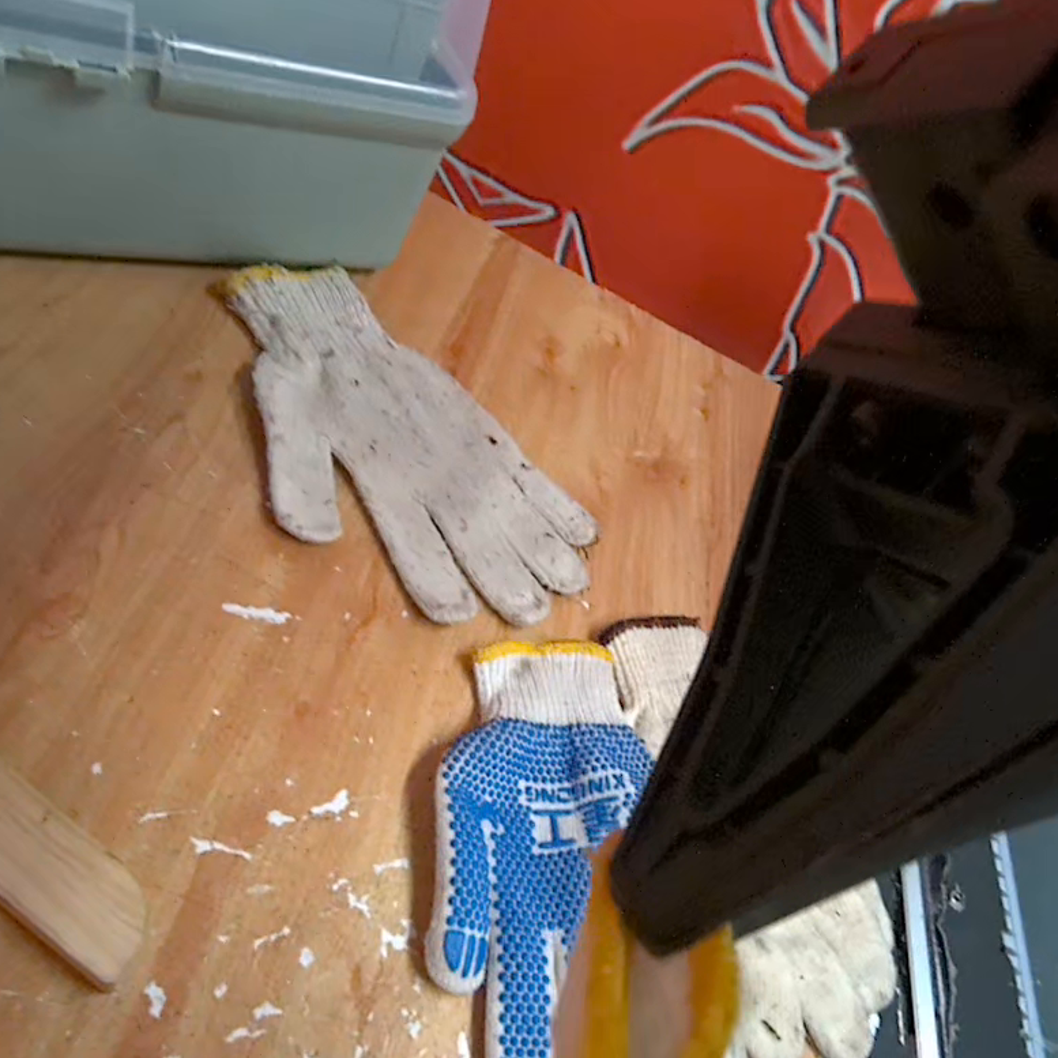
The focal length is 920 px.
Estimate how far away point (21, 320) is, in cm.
42.4
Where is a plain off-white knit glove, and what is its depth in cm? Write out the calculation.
Pixel: (475, 518)
Opposite edges: (256, 341), (536, 621)
Size in pixels = √((536 - 256)² + (621 - 341)²) = 396 px
True size ≈ 20.0 cm
Distance from the camera = focal length × true size / size in pixels = 920 × 20.0 / 396 = 46.5 cm
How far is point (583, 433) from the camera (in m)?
0.567
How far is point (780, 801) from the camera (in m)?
0.109
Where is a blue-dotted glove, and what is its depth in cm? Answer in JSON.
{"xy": [538, 784], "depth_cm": 40.7}
